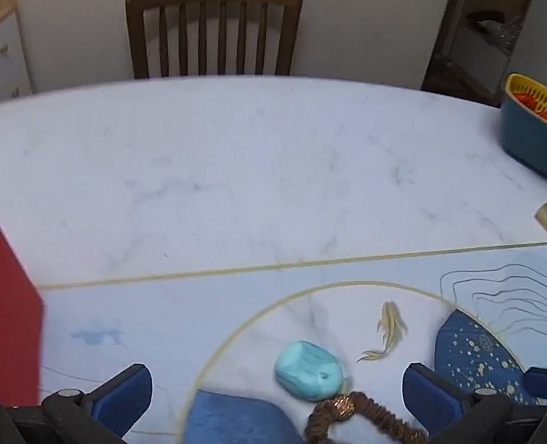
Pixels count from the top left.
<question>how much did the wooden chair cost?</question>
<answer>can't tell from a photo</answer>
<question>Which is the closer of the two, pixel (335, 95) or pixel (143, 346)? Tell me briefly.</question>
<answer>Pixel (143, 346) is in front.</answer>
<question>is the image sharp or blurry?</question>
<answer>a bit soft and grainy</answer>
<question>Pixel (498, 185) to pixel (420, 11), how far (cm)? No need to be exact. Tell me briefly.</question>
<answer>Looks like 97 centimetres.</answer>
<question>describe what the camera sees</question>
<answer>A gripper's fingers over a white and blue table with gold lines, with a turquoise lump and a brown beaded or braided strand near the bottom, a wooden chair behind, and a red object at the left edge.</answer>
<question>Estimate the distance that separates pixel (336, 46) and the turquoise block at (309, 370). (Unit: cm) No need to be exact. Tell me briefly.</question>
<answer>About 114 centimetres.</answer>
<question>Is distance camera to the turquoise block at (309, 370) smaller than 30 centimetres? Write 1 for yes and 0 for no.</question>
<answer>1</answer>
